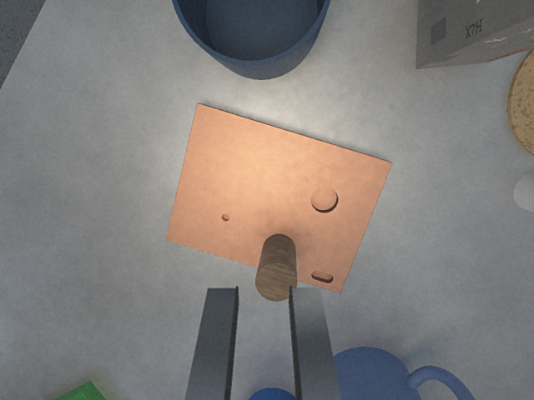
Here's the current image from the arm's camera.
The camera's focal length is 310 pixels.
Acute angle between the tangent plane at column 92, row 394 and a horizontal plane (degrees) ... 90
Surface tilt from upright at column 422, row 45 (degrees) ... 0
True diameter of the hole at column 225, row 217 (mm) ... 6
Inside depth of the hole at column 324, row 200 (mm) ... 9
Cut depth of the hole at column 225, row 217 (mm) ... 6
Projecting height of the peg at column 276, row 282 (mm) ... 55
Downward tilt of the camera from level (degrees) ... 76
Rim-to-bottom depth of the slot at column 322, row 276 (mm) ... 6
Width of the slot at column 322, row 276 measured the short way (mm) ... 8
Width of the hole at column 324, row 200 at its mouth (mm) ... 21
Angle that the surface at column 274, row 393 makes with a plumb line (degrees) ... 8
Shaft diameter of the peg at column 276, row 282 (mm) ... 27
